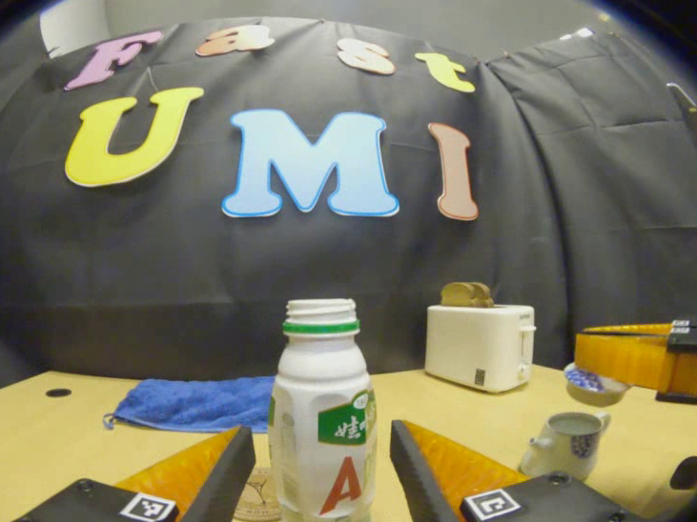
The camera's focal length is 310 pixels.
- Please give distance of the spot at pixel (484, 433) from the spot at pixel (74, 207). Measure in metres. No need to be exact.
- 0.91 m.
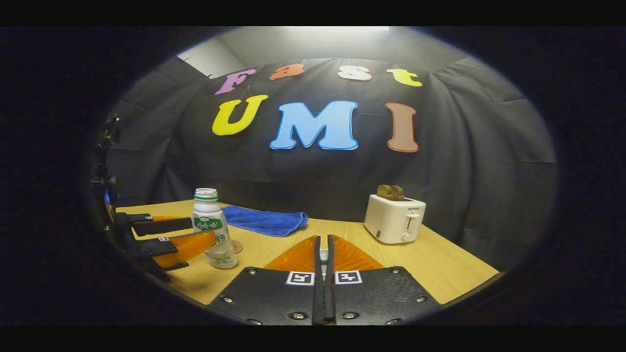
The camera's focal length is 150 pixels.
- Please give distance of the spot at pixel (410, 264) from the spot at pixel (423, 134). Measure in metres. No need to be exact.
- 0.64 m.
